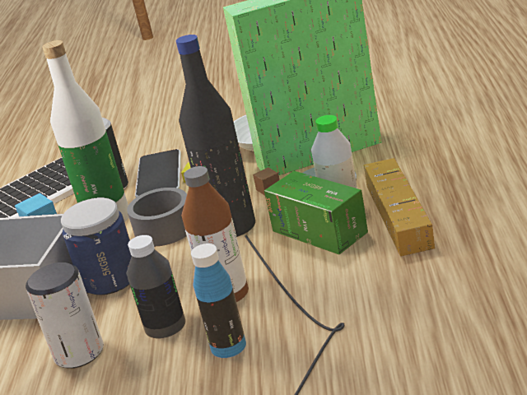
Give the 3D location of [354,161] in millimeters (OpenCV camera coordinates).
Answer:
(148, -58, 1473)

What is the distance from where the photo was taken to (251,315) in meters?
1.161

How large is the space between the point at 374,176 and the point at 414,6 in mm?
865

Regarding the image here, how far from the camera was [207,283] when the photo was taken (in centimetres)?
104.7

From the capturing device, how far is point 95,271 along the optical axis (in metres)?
1.242

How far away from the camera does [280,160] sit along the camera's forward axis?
1.468 meters

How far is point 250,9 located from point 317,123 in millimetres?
211

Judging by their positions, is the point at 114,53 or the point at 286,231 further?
the point at 114,53

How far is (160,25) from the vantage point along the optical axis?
7.582 ft

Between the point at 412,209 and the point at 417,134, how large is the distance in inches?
12.18

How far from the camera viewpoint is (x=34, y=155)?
1.739 m

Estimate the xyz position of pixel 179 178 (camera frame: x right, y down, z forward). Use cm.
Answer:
(-14.2, -3.1, 152.1)

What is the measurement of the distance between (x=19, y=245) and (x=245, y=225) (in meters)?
0.342

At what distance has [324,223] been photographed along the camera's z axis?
4.047ft

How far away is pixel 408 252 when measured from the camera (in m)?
1.211

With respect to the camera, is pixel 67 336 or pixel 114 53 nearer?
pixel 67 336

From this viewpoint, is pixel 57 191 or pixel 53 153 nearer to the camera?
pixel 57 191
